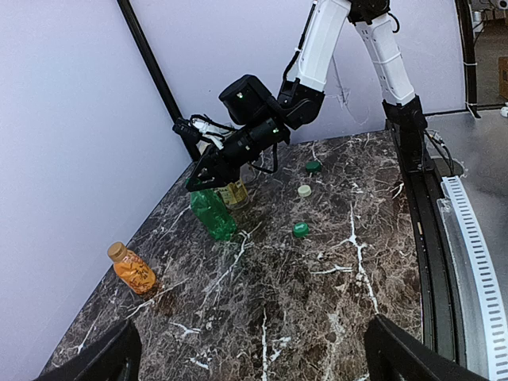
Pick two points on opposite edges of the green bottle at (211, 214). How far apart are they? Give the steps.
Physical size ≈ 5.7 cm
Endpoints: (202, 222), (224, 205)
Apparent size = √((224 - 202)² + (222 - 205)²) = 28 px
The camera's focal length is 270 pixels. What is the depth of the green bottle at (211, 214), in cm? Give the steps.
Depth = focal length × physical size / apparent size = 270 × 5.7 / 28 = 55.0 cm
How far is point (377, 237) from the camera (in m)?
0.435
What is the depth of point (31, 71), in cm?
49.2
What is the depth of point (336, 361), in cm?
29.5
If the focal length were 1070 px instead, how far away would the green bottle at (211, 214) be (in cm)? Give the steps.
Depth = focal length × physical size / apparent size = 1070 × 5.7 / 28 = 217.8 cm
